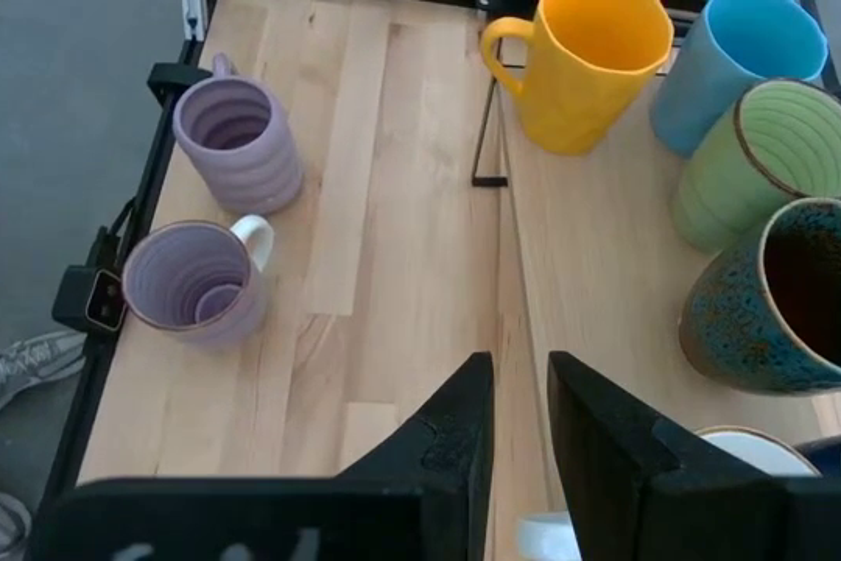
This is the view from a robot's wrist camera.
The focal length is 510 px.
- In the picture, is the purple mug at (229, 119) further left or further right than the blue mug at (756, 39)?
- left
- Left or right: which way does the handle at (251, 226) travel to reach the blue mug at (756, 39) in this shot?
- right
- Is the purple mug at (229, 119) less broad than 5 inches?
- yep
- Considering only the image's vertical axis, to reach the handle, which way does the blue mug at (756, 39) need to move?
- down
